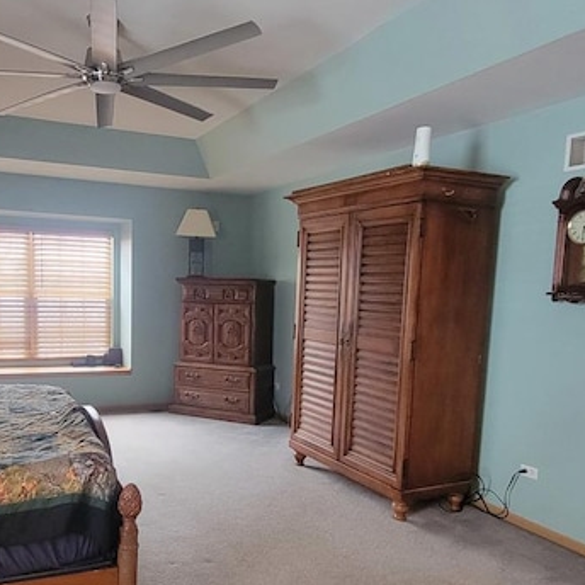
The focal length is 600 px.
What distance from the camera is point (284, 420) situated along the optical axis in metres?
5.97

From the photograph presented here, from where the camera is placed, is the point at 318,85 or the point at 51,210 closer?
the point at 318,85

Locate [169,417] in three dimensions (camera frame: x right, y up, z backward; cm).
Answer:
(-128, -130, -597)

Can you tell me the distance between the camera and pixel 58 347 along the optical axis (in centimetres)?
624

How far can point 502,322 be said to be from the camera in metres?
3.82

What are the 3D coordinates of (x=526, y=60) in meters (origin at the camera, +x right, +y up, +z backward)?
(1.01, 1.01, -2.91)

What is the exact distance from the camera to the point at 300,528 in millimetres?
3318

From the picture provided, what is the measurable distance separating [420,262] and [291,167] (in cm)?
211

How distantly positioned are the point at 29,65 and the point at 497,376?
11.5ft

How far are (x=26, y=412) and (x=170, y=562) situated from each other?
105 cm

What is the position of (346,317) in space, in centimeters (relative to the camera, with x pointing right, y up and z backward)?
(34, -18, -406)

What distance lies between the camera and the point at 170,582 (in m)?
2.58

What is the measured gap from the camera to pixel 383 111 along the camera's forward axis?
11.9ft

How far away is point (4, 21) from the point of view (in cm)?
323

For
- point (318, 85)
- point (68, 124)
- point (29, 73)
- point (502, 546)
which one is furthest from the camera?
point (68, 124)

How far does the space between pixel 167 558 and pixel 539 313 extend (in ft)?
8.12

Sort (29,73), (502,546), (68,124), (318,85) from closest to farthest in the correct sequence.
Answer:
(29,73)
(502,546)
(318,85)
(68,124)

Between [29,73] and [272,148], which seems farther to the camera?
[272,148]

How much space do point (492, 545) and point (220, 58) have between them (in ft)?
10.5

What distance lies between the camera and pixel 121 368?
6.25 m

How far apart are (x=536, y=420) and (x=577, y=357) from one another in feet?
1.44

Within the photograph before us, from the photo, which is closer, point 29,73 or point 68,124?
point 29,73

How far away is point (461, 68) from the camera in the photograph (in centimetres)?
309
